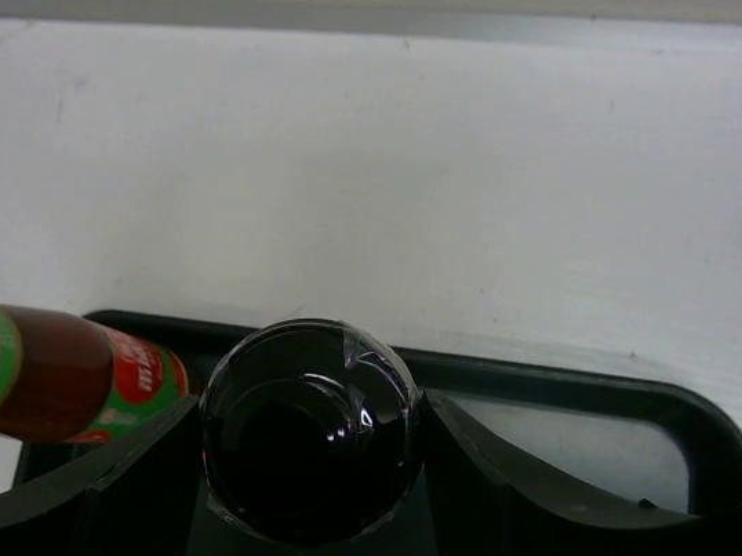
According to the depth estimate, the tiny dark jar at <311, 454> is 13.0 centimeters from the camera.
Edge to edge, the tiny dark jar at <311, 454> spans 5.3 centimeters.
